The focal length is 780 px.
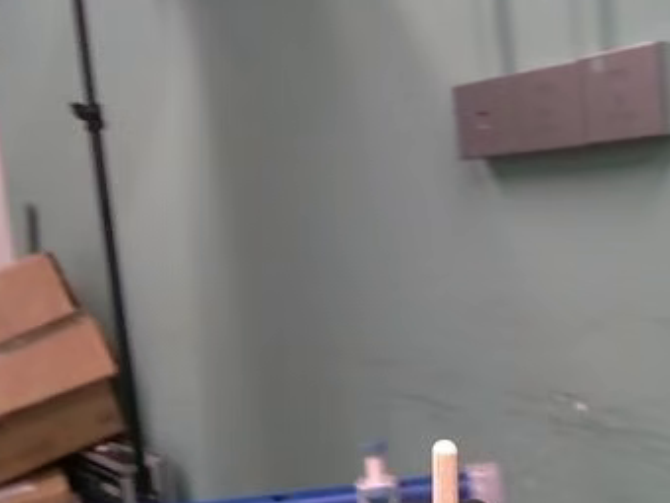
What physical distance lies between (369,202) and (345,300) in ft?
0.546

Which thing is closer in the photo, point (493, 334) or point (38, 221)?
point (493, 334)

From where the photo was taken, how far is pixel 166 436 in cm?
180.1

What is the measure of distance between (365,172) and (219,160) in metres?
0.412

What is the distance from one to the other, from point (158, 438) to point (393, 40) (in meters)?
1.190

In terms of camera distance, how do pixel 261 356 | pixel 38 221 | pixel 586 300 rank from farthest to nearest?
pixel 38 221
pixel 261 356
pixel 586 300

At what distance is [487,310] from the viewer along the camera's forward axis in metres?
0.946

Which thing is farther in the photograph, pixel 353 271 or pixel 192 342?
pixel 192 342

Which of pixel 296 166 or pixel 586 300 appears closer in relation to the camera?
pixel 586 300

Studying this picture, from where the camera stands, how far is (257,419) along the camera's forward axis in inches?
57.07

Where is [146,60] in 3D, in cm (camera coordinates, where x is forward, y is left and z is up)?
(159.3, 37.7, 38.6)

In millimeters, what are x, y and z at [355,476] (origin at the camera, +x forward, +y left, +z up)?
(1224, -34, -353)

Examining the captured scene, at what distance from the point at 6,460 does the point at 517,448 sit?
49.07 inches

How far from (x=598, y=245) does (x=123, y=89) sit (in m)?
1.214

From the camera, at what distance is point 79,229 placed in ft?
6.827

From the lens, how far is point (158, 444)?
1.839m

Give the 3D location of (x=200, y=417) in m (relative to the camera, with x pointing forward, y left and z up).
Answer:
(1.642, 0.278, -0.344)

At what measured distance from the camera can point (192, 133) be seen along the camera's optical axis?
4.873ft

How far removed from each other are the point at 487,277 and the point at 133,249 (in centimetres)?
106.5

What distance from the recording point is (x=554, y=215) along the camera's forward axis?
845 mm

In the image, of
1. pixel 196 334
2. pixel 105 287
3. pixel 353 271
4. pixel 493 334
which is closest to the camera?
pixel 493 334

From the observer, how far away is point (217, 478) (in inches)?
63.63

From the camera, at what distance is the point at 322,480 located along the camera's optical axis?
4.283 feet
